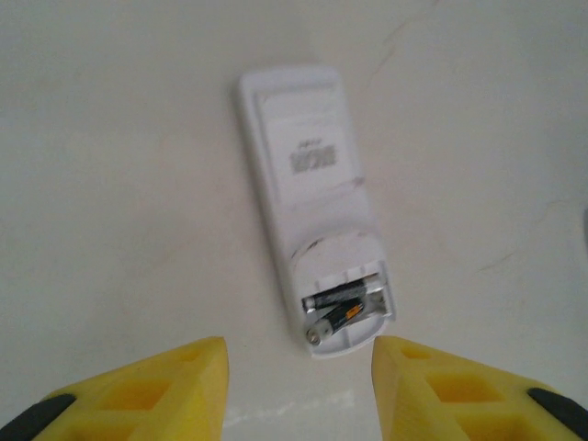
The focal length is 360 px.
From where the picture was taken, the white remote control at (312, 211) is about 17.6 cm away.
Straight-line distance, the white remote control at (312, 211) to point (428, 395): 11.9 cm.
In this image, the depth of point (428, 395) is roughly 6.2 cm.
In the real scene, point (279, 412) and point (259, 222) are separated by 9.8 cm, point to point.
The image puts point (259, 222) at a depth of 18.3 cm.
